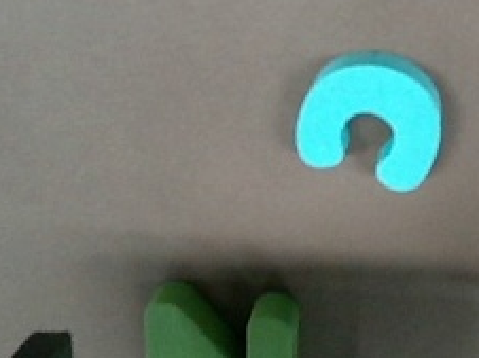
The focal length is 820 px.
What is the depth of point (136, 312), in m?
0.17
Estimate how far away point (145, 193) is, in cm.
15.9
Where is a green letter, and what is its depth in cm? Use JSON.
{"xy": [191, 346], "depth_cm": 16.0}
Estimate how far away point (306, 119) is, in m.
0.14
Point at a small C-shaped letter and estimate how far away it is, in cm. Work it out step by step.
Pixel: (384, 85)
Endpoints: (305, 97), (440, 135)
Size in pixels = sqrt((440 - 305)^2 + (135 - 97)^2) = 140 px
Physical size ≈ 2.4 cm
Distance = focal length * physical size / size in pixels = 820 * 2.4 / 140 = 14.1 cm
